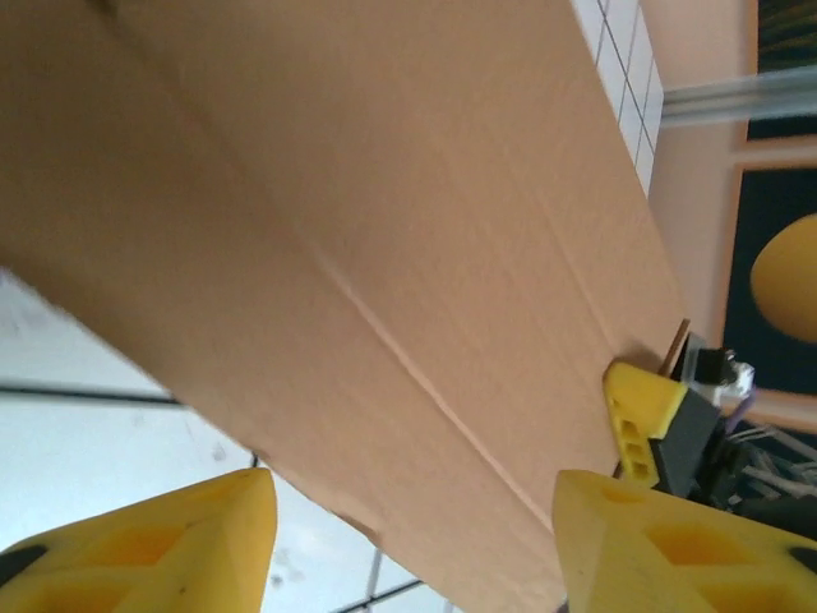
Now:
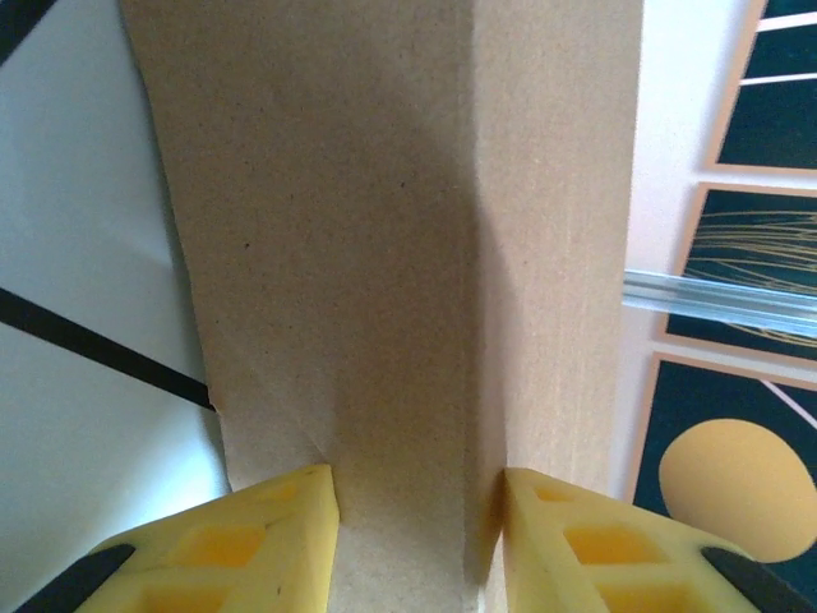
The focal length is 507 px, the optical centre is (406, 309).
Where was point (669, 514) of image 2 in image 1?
[764, 317]
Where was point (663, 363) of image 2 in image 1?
[746, 173]
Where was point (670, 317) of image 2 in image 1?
[751, 123]
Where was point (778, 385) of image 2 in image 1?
out of view
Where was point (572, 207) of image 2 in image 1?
out of view
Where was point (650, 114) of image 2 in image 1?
out of view
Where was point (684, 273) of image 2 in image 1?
[759, 70]
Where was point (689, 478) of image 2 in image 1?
[784, 279]
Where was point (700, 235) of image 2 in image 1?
[764, 18]
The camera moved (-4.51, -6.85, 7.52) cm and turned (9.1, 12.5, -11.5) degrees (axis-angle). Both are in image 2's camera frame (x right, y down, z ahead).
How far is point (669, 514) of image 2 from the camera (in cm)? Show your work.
In image 1: (764, 317)
Lens distortion: small
Corrected for the turn = (764, 317) rotated by (-9.1, -12.5, 11.5) degrees = (610, 447)
Shift in y = 447 - 514 = -67 px
Pixels from centre = 447 - 309 = 138 px
Depth = (focal length * move down - pixels from centre * move ahead) / shift = (507 * (-6.85) - 138 * 7.52) / (-67) = (-3472.95 - 1037.76) / (-67) = -4510.71 / (-67) = 67.3 cm
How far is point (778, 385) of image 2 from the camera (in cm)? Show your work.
In image 1: out of view, so can't triangulate
Depth ≈ 68.7 cm
